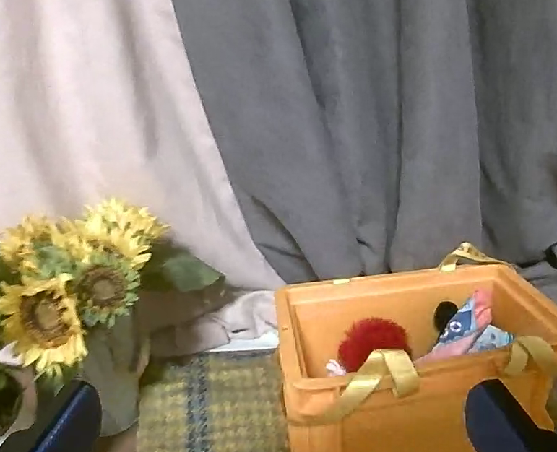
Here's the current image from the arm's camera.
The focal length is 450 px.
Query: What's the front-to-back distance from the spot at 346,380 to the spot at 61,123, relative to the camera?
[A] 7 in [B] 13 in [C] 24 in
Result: A
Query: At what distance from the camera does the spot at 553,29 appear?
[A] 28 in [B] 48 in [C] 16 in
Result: C
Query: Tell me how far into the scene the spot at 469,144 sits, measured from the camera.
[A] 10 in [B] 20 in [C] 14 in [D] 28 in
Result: B
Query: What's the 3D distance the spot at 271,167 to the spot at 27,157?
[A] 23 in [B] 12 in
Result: B
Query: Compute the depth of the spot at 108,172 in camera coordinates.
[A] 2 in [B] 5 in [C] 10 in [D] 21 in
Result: D
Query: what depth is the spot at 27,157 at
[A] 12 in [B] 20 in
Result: B
